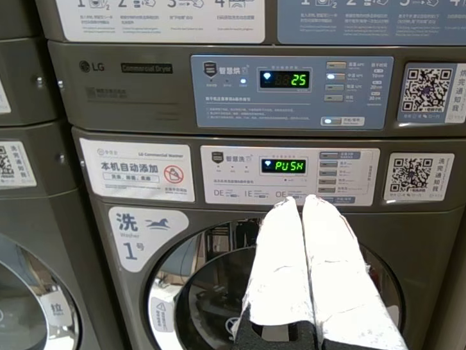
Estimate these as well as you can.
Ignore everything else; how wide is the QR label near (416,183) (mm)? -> 103 millimeters
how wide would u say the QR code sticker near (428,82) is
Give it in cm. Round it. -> 7 centimeters
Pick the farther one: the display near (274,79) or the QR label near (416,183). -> The QR label
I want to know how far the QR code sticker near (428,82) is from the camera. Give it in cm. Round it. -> 60 centimeters
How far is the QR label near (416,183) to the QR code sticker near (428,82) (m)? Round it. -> 0.16 meters
